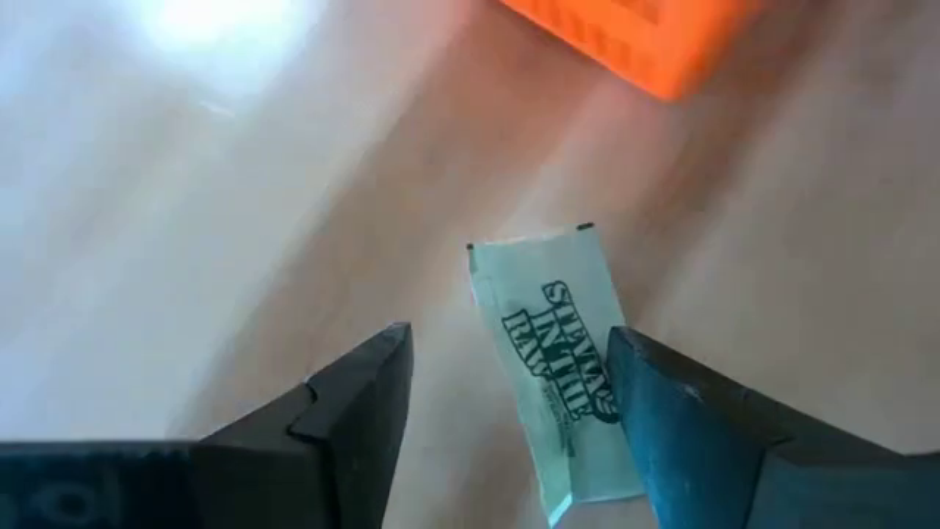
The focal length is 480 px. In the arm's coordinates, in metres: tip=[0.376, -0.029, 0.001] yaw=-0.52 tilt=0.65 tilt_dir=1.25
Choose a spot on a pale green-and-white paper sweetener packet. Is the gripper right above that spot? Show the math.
Pale green-and-white paper sweetener packet: pixel (544, 287)
Spot straight below the gripper: (517, 353)
Offset right in the picture ≈ 0.006 m
Offset up in the picture ≈ 0.015 m
Picture right, in the arm's axes = (cos(yaw), sin(yaw)) = (cos(-0.52), sin(-0.52)) = (0.868, -0.497)
Picture up, in the arm's axes = (-sin(yaw), cos(yaw)) = (0.497, 0.868)
Move = offset right × picture right + offset up × picture up = 0.006 × (0.868, -0.497) + 0.015 × (0.497, 0.868) = (0.013, 0.010) m
Target = tip + move = (0.376, -0.029) + (0.013, 0.010) = (0.389, -0.019) m
Distance to move = √(0.013² + 0.010²) = 0.016 m
Lined up (within 0.02 m)? 0.016 < 0.02, so yes
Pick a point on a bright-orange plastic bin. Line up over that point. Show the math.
Bright-orange plastic bin: pixel (657, 38)
Spot straight below the gripper: (517, 353)
Offset right in the picture ≈ 0.033 m
Offset up in the picture ≈ 0.066 m
Picture right, in the arm's axes = (cos(yaw), sin(yaw)) = (cos(-0.52), sin(-0.52)) = (0.868, -0.497)
Picture up, in the arm's axes = (-sin(yaw), cos(yaw)) = (0.497, 0.868)
Move = offset right × picture right + offset up × picture up = 0.033 × (0.868, -0.497) + 0.066 × (0.497, 0.868) = (0.061, 0.041) m
Target = tip + move = (0.376, -0.029) + (0.061, 0.041) = (0.437, 0.012) m
Distance to move = √(0.061² + 0.041²) = 0.073 m
Lined up to begin with (within 0.02 m)? 0.073 ≥ 0.02, so no
